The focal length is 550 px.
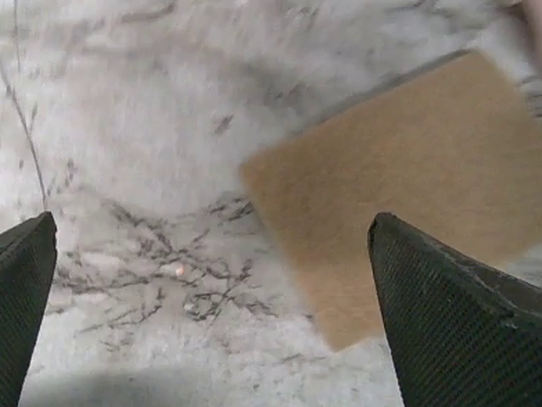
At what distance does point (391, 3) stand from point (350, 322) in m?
0.180

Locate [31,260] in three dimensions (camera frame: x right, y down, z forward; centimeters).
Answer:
(-5.7, 1.3, 12.5)

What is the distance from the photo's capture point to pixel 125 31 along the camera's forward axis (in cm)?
29.3

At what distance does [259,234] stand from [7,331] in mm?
164

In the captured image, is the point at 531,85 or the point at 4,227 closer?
the point at 4,227

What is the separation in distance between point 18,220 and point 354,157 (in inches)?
6.65

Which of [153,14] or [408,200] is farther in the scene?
[153,14]

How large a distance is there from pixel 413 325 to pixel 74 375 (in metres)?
0.179

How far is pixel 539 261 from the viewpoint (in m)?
0.274

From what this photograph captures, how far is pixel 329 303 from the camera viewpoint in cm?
25.6

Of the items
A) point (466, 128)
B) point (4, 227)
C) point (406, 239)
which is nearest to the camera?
point (406, 239)

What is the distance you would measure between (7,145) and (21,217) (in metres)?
0.040

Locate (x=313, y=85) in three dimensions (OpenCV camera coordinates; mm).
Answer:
(23, -63, 292)

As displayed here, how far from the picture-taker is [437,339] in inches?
4.26

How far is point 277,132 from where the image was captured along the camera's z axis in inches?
11.14

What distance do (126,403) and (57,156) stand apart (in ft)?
0.409

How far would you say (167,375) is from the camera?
9.71 inches

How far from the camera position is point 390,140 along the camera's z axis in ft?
0.908

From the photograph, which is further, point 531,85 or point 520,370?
point 531,85

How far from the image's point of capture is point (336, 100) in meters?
0.291

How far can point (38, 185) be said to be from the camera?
26.5 cm

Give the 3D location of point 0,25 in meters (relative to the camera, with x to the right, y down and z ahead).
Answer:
(-0.153, -0.100, 0.289)

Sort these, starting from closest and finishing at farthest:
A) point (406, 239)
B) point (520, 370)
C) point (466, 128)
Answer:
point (520, 370) → point (406, 239) → point (466, 128)
